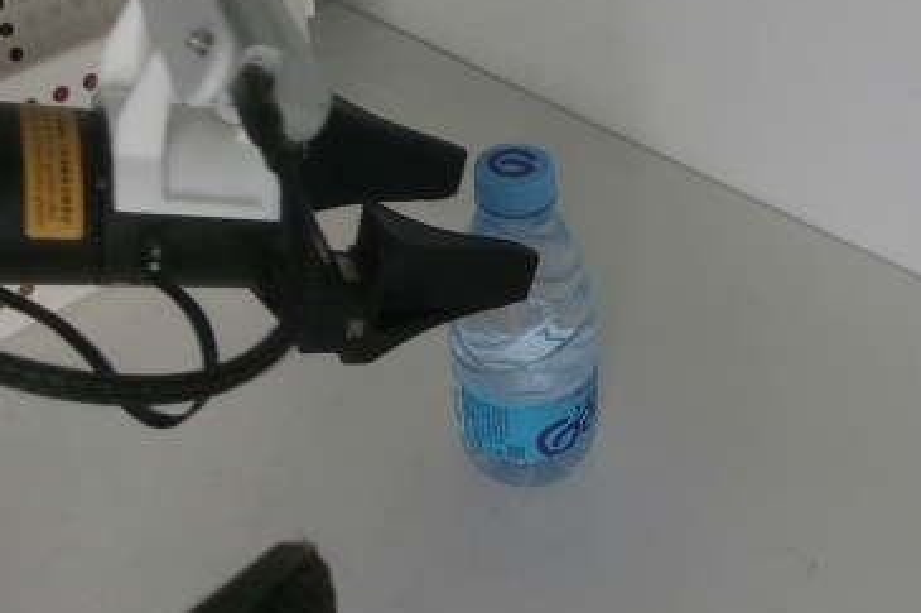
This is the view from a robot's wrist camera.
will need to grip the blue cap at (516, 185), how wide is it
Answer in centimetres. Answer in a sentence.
In reality, the blue cap at (516, 185) is 3.1cm wide.
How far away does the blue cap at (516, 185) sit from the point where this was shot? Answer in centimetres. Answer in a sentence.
The camera sees the blue cap at (516, 185) at a depth of 43.8cm.
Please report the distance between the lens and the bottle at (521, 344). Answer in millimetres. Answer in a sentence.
Looking through the camera, the bottle at (521, 344) is about 471mm away.
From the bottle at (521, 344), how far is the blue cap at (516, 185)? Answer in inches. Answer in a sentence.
The actual distance between the bottle at (521, 344) and the blue cap at (516, 185) is close to 2.8in.
